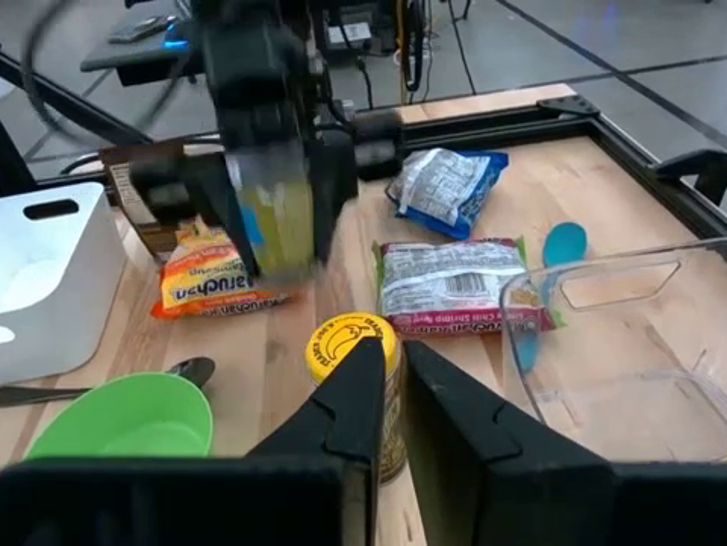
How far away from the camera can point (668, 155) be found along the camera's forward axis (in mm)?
2387

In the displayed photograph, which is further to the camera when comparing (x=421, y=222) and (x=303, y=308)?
(x=421, y=222)

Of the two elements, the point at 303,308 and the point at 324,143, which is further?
the point at 303,308

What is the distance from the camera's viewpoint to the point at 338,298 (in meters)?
0.452

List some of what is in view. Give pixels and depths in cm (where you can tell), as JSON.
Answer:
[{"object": "yellow-lidded jar", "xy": [347, 343]}, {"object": "orange noodle packet", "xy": [214, 281], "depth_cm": 44.0}]

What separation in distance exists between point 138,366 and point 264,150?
9.73 inches

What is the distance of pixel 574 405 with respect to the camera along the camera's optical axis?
343mm

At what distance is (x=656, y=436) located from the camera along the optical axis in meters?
0.320

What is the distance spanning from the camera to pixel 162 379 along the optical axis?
338 mm

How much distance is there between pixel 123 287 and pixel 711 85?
351.4 cm

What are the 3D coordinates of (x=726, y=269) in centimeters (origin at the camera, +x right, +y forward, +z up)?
(30.9, 42.6, 0.3)

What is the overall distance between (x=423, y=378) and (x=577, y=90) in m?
3.407

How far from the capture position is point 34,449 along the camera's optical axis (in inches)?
11.84

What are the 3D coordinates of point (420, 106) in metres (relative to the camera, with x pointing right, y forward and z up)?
(0.087, 0.765, 0.256)

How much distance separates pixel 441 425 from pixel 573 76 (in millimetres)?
3603

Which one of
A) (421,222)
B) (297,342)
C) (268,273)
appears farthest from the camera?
(421,222)

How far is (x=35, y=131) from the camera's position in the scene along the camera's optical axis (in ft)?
10.690

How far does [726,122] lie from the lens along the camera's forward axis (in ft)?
8.473
